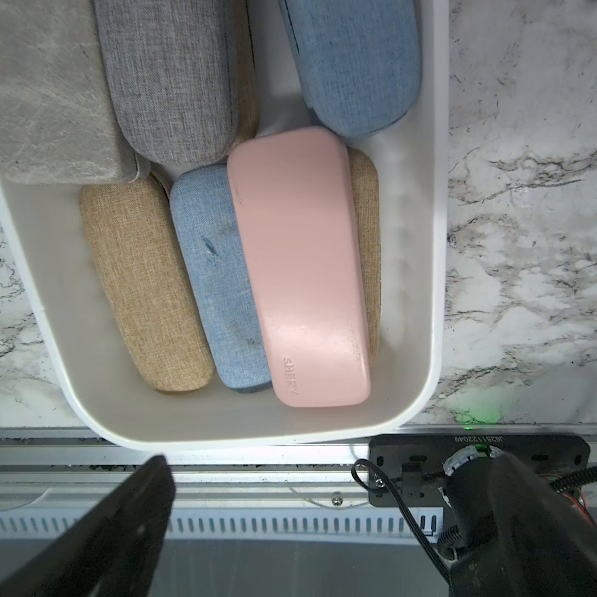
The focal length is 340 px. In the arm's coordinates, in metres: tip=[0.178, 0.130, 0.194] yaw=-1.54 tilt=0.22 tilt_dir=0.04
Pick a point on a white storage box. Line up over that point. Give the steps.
White storage box: at (439, 258)
Going straight down, the gripper lands at: (336, 327)
Gap right in the picture: about 0.060 m
Gap up in the picture: about 0.043 m
Picture right, in the arm's axes = (cos(yaw), sin(yaw)) = (cos(-1.54), sin(-1.54)) = (0.031, -1.000)
Picture up, in the arm's axes = (-sin(yaw), cos(yaw)) = (1.000, 0.031)
Move = gap right * picture right + gap up * picture up = 0.060 * (0.031, -1.000) + 0.043 * (1.000, 0.031) = (0.045, -0.059) m
New position = tip + move = (0.178, 0.130) + (0.045, -0.059) = (0.223, 0.071) m
Distance to move = sqrt(0.045^2 + (-0.059)^2) = 0.074 m
Lined up before moving (within 0.02 m)? 0.074 >= 0.02, so no
